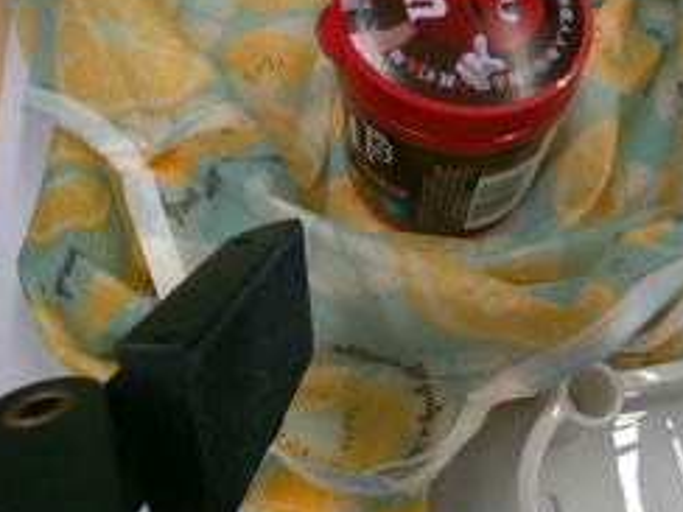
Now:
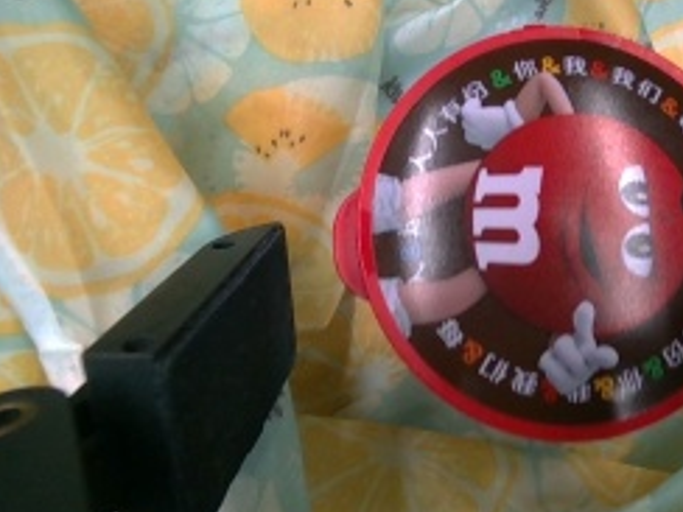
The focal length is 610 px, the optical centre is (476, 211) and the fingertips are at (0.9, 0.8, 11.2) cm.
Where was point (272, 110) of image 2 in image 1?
[257, 45]
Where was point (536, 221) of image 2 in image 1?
out of view
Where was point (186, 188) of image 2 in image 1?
[203, 59]
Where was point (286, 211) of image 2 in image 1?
[271, 119]
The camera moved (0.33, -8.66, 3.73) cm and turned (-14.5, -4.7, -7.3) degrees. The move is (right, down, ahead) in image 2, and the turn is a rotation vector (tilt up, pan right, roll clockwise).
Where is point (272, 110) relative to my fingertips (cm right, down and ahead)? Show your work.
Same point in image 1: (257, 45)
Lens distortion: small
Corrected for the turn = (257, 45) rotated by (14.5, 4.7, 7.3) degrees = (325, -157)
Disparity in y = -157 - 110 = -267 px
Pixels from centre = -157 - 211 = -368 px
Depth = (focal length · move down - pixels from centre · move ahead) / disparity = (610 · (-8.66) - (-368) · 3.73) / (-267) = (-5282.6 - (-1372.64)) / (-267) = -3909.96 / (-267) = 14.6 cm
Right of the camera = (x - centre x) · depth / focal length = (272 - 476) · 14.6 / 610 = -4.9 cm
Down from the camera = (y - centre y) · depth / focal length = (110 - 211) · 14.6 / 610 = -2.4 cm
From the fingertips = (right, down, depth) - fingertips = (-4.9, -2.4, 14.6) - (0.9, 0.8, 11.2) = (-5.8, -3.2, 3.4) cm
Between the fingers? no
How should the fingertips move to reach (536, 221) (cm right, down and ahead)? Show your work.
Same point in image 1: out of view, so can't triangulate
Estimated depth ≈ 8.9 cm
Right of the camera = (x - centre x) · depth / focal length = (536 - 476) · 8.9 / 610 = 0.9 cm
Down from the camera = (y - centre y) · depth / focal length = (221 - 211) · 8.9 / 610 = 0.1 cm
From the fingertips = (right, down, depth) - fingertips = (0.9, 0.1, 8.9) - (0.9, 0.8, 11.2) = (0.0, -0.7, -2.3) cm
Between the fingers? maybe
